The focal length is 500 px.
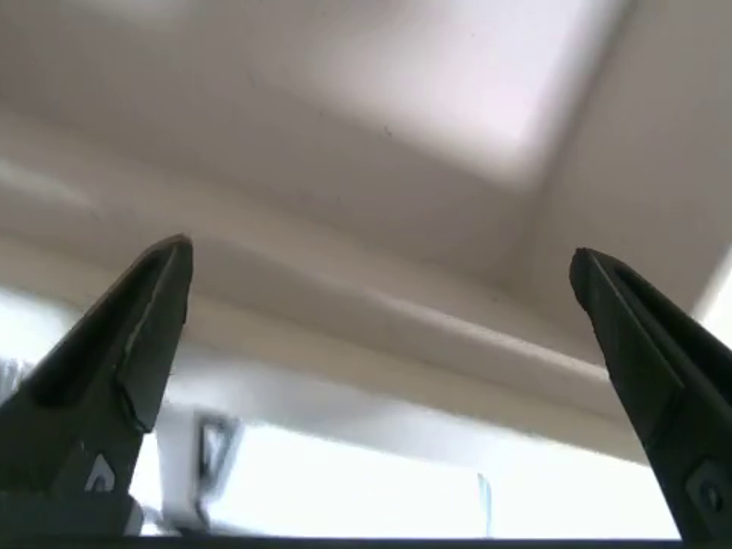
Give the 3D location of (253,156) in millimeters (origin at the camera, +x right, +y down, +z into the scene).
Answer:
(-62, -65, 275)

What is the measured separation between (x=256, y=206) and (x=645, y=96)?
20.8cm

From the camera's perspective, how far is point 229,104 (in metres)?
0.264

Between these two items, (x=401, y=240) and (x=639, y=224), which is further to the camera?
(x=401, y=240)

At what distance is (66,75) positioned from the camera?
244 mm

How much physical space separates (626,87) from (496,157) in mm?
74

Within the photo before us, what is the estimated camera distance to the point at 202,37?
0.823ft

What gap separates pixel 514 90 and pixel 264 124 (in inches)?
5.68

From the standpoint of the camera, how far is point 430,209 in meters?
0.304

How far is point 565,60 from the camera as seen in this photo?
0.945ft

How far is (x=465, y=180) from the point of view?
302 millimetres

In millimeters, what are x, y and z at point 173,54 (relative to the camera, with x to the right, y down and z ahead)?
(-99, -113, 251)

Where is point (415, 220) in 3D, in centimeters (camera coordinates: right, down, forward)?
(3.0, -3.3, 30.4)

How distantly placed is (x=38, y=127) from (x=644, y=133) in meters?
0.301

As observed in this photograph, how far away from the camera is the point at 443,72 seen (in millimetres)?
280

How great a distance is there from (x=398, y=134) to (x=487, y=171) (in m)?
0.059

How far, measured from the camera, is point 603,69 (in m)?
0.282

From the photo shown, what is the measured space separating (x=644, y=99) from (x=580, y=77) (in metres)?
0.051

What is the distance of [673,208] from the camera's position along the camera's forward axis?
221mm
